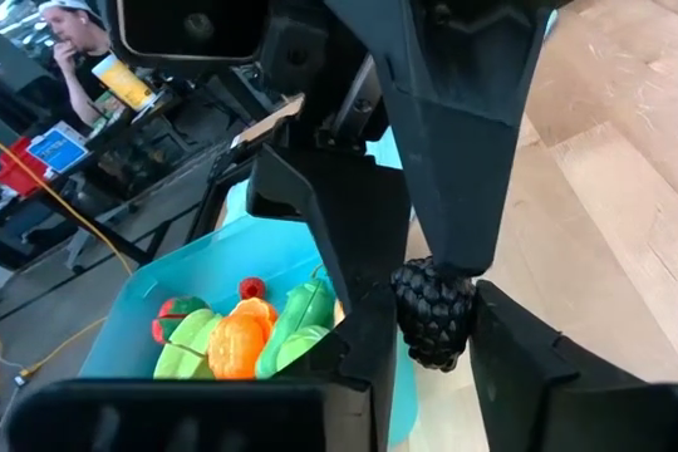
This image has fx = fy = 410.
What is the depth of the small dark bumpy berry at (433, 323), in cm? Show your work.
True size: about 2.4 cm
Opposite edges: (433, 266), (433, 368)
Size in pixels = 368 - 266 = 102 px
Distance = focal length * true size / size in pixels = 410 * 2.4 / 102 = 9.6 cm
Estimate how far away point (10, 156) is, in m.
1.767
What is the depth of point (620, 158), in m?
0.268
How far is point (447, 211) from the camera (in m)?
0.083
